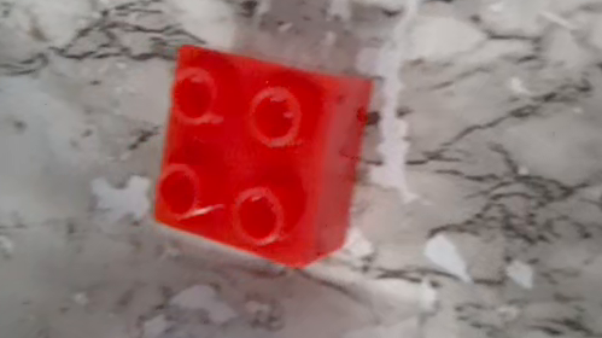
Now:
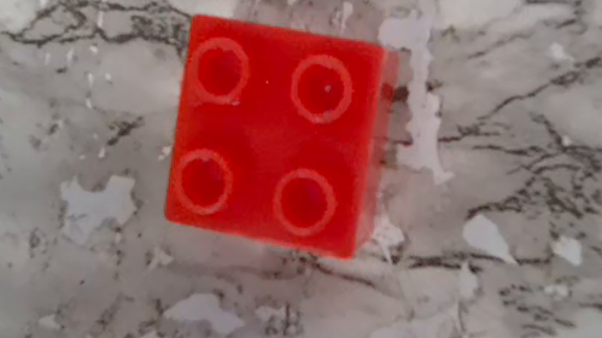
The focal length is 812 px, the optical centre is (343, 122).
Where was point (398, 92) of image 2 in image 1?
[371, 116]
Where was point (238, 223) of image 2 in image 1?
[206, 230]
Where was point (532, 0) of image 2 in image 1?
[495, 36]
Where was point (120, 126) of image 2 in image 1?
[139, 133]
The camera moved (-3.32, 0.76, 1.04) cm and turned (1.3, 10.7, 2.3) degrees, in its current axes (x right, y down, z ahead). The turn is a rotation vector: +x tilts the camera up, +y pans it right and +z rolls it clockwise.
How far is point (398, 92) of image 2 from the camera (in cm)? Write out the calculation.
Match in image 1: (371, 116)
Lens distortion: small
With the camera's turn undone = (371, 116) rotated by (-1.3, -10.7, -2.3) degrees = (219, 136)
Disparity in x = 219 - 398 = -179 px
Pixels from centre = 219 - 343 = -124 px
Depth = (focal length × move right - pixels from centre × move ahead) / disparity = (812 × (-3.32) - (-124) × 1.04) / (-179) = (-2695.84 - (-128.96)) / (-179) = -2566.88 / (-179) = 14.3 cm
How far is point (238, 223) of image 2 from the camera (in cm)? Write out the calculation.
Match in image 1: (206, 230)
Lens distortion: small, but non-square pixels can throw off triangulation
Depth ≈ 12.7 cm
